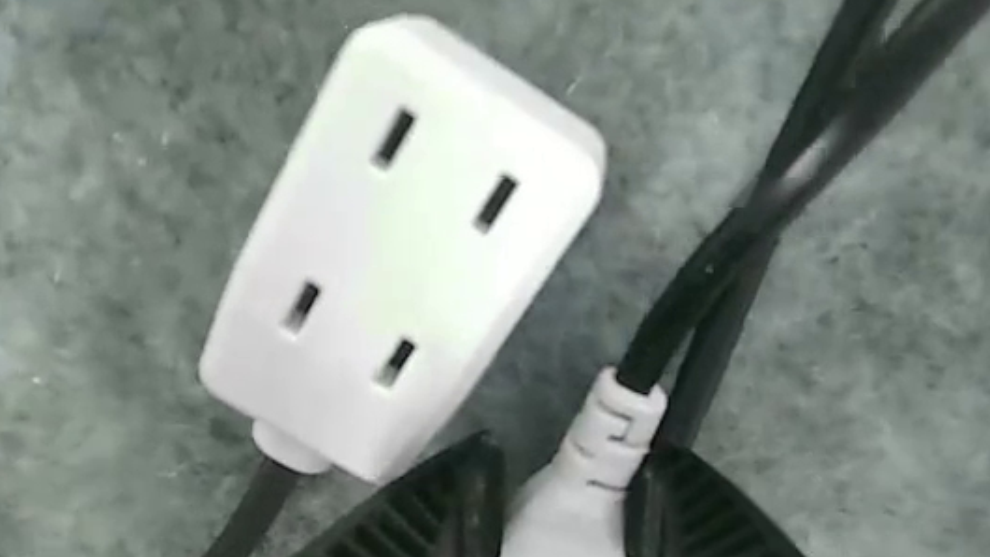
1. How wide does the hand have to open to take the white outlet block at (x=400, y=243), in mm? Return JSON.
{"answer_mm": 30}
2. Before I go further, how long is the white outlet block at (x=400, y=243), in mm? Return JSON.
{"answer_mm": 49}
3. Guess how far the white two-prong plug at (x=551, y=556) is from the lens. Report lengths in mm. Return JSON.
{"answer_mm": 113}
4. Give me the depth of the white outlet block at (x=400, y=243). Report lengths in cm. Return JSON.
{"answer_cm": 8.8}
